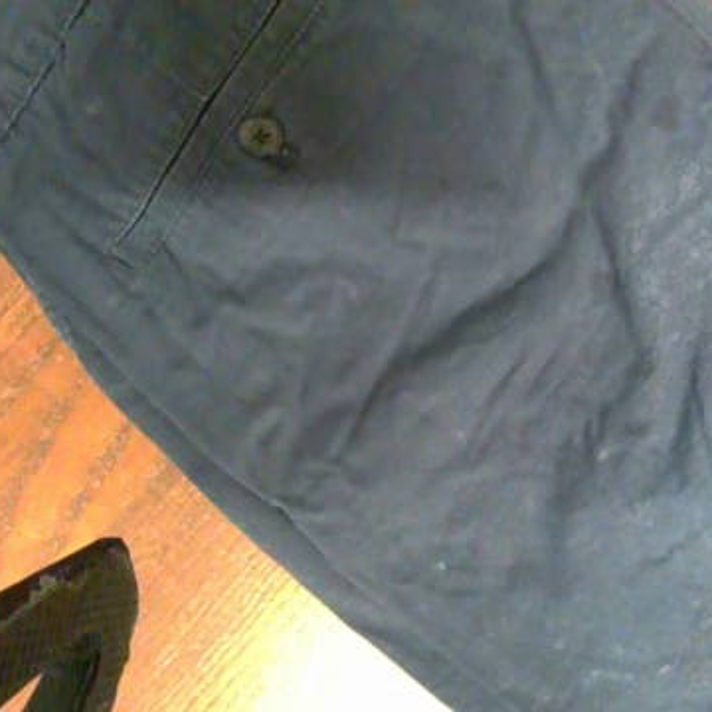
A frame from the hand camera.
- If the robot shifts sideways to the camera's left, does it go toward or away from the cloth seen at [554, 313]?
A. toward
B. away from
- B
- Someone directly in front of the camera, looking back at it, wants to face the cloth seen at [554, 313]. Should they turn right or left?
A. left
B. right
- A
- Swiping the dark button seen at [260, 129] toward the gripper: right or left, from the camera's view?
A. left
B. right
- B
